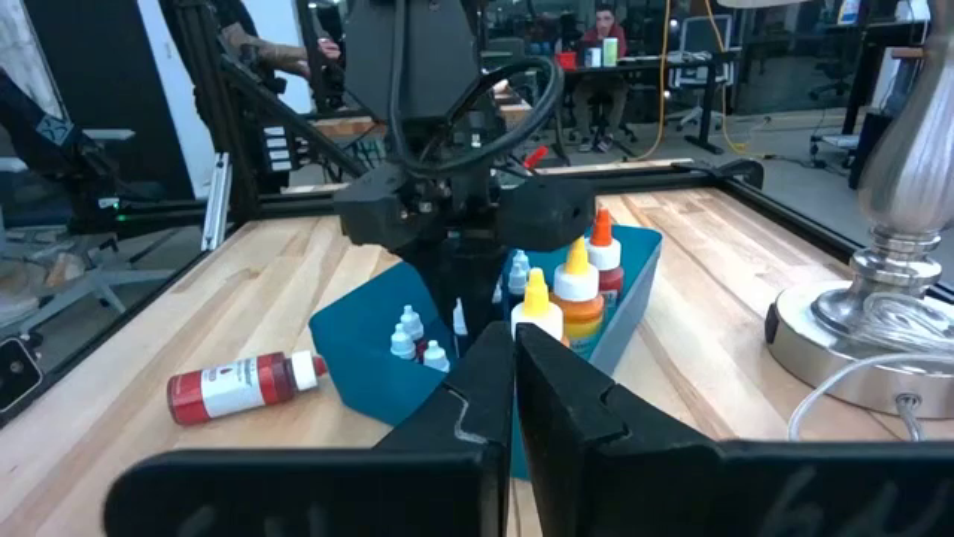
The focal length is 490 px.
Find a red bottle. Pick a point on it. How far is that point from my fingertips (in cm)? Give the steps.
Where the fingertips would meet: pixel (522, 351), depth ≈ 10.9 cm
Red bottle: pixel (254, 382), depth ≈ 32.8 cm
Ahead = object depth - fingertip depth = 32.8 - 10.9 = 21.9 cm
Right of the fingertips ≈ -16.0 cm
Down from the fingertips ≈ 5.9 cm
Total distance = √(ahead² + right² + down²) = √(21.9² + (-16.0)² + 5.9²) = 27.8 cm
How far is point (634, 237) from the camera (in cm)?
40.4
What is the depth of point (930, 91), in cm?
27.9
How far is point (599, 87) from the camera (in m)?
3.543
